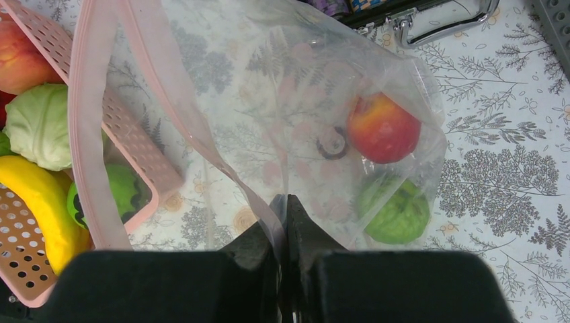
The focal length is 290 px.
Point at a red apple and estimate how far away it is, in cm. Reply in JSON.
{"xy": [382, 128], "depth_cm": 30.6}
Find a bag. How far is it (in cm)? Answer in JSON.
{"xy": [252, 74], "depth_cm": 35.4}
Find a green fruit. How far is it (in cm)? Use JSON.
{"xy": [396, 225], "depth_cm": 29.5}
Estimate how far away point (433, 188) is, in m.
0.344
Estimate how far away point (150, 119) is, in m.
0.373
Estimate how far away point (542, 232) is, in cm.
33.5
